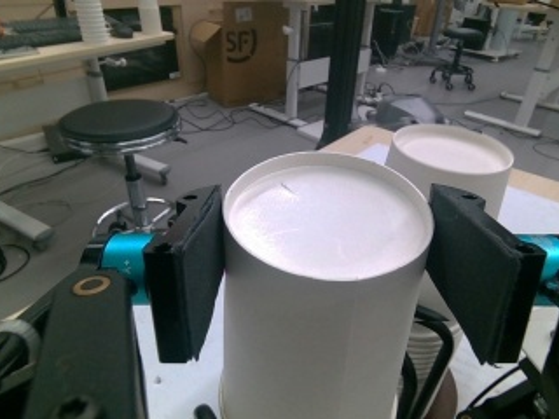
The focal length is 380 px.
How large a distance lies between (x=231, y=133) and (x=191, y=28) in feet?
2.886

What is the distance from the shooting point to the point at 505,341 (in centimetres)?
7.0

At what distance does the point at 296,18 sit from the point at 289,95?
1.420ft

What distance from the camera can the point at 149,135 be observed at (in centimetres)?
100.3

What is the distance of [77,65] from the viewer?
1667 mm

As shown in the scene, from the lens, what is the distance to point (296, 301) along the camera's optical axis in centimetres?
7.6

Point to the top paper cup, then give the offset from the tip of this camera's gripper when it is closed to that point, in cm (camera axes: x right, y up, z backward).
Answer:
(324, 288), offset (-0.5, -0.8, 4.0)

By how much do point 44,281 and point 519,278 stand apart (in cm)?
143.7

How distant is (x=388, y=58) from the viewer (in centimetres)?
380.1

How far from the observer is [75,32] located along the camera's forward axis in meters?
1.343

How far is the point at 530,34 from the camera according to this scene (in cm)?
507.9

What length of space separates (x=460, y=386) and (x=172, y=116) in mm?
996

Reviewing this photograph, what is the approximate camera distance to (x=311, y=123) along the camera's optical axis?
2391 mm

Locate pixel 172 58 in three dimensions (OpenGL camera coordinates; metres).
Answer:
(-0.748, 1.057, -2.668)

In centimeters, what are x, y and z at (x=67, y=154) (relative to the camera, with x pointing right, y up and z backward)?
(-106.0, 27.6, -192.3)

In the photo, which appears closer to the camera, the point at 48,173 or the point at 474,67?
the point at 48,173

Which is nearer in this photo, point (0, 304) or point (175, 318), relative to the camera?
point (175, 318)

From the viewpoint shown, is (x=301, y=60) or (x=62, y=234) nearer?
(x=62, y=234)
